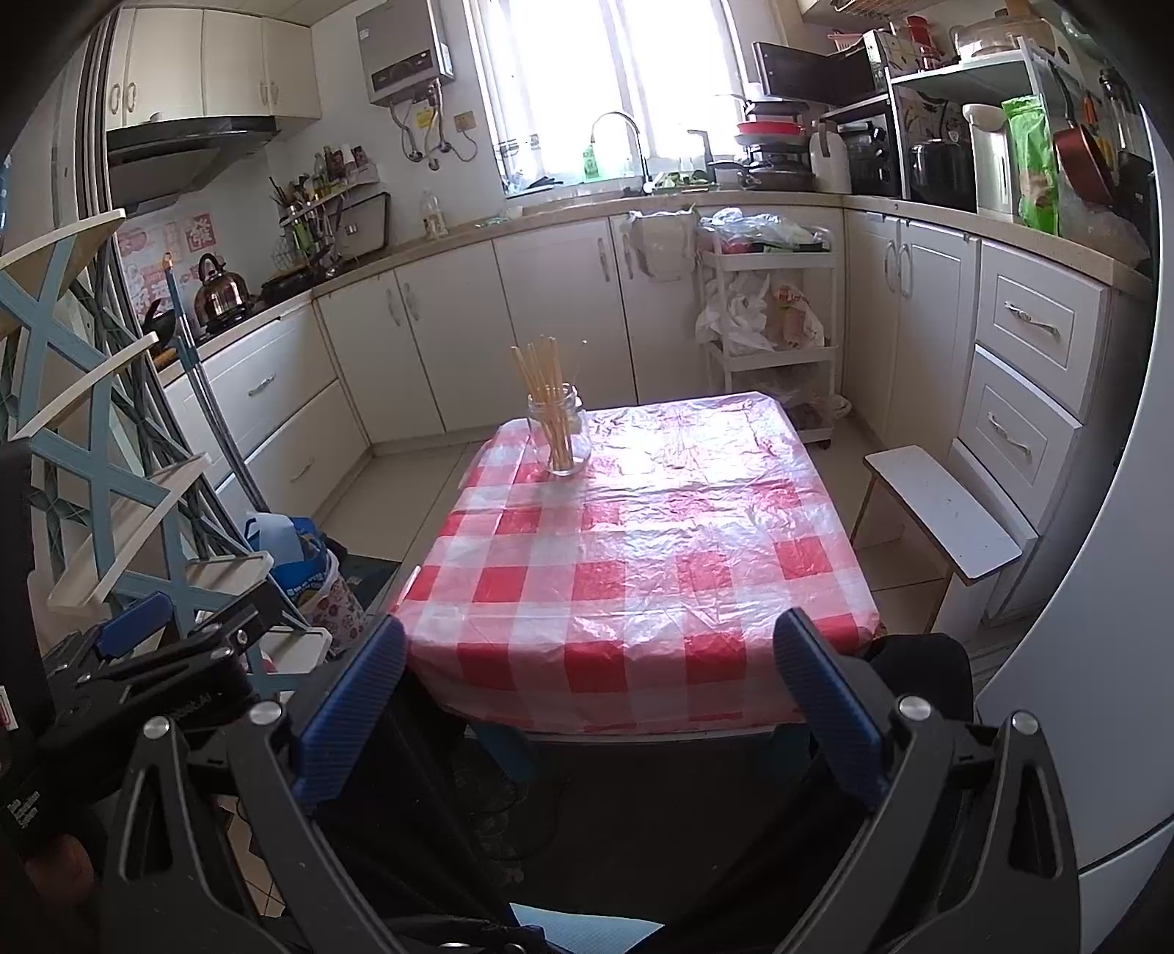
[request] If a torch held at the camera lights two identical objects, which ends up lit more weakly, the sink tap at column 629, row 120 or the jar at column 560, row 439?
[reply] The sink tap.
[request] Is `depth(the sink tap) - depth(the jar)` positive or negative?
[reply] Positive.
